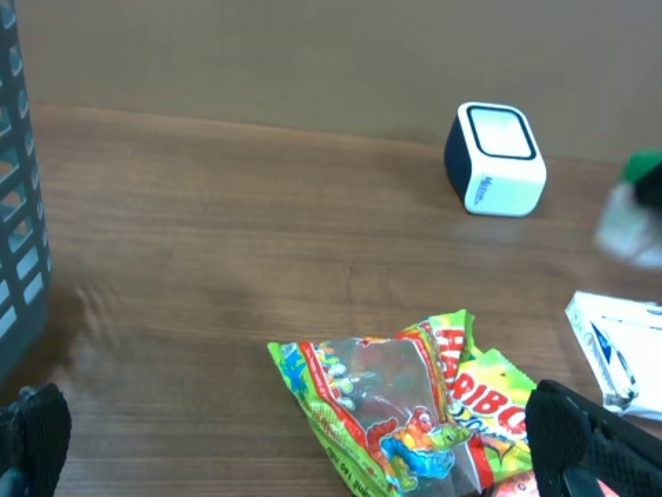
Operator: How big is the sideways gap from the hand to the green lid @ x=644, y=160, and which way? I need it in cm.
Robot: right: 27.8 cm
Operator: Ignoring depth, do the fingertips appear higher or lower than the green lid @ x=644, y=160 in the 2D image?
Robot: lower
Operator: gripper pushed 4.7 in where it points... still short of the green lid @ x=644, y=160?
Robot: yes
